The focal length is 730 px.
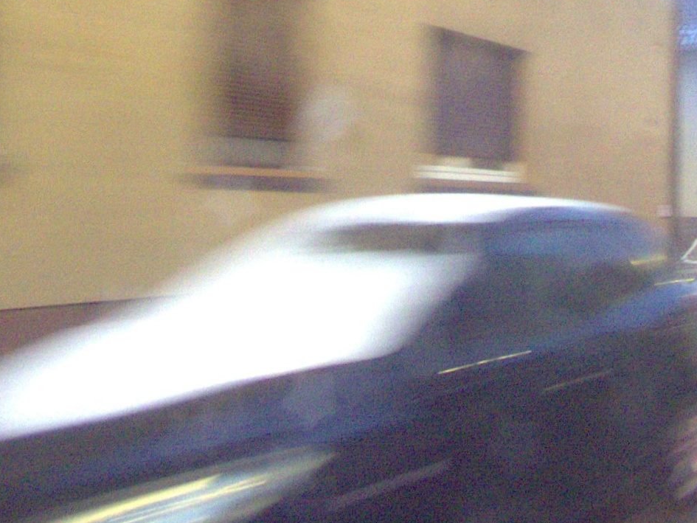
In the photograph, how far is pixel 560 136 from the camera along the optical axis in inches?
336

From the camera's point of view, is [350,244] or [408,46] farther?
[408,46]

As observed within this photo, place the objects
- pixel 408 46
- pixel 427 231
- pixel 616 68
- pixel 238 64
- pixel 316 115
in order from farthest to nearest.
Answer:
pixel 616 68 > pixel 408 46 > pixel 316 115 > pixel 238 64 > pixel 427 231

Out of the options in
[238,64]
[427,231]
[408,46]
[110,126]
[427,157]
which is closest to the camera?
[427,231]

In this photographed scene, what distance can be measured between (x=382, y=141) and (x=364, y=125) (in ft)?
0.91

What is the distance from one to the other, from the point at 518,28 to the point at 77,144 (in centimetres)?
510

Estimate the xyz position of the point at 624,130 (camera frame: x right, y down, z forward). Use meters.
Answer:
(3.69, -1.68, 9.59)

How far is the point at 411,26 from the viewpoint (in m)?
6.72

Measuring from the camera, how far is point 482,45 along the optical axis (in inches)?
301

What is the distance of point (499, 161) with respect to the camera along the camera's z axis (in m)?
8.15

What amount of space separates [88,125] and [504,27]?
15.5 ft

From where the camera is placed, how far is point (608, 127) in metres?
9.29

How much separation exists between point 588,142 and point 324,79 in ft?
14.2

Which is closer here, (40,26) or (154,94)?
(40,26)

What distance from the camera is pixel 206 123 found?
5.30m

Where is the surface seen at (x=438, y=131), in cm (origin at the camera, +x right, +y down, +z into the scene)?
(90, -124, 719)

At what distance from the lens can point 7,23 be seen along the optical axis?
4327 millimetres

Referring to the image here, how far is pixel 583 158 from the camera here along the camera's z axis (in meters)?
8.89

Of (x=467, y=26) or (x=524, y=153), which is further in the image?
(x=524, y=153)

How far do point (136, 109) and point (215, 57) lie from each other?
0.84 m

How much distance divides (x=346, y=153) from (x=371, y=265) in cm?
241

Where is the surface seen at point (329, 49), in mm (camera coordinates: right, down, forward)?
(-164, -1723, 6041)

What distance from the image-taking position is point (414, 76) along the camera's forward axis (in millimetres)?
6788
